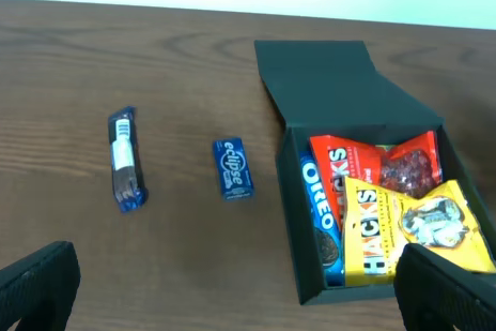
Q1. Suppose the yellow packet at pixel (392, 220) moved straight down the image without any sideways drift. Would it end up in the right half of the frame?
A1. Yes

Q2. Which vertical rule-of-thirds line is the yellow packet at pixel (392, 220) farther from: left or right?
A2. Left

